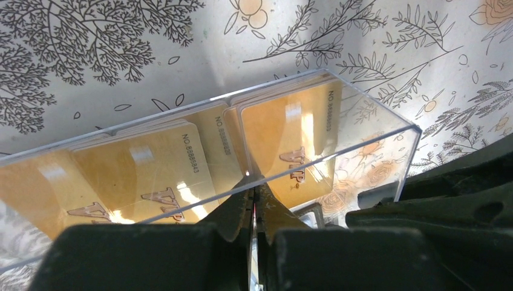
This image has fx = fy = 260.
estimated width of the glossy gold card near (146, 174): 0.056 m.
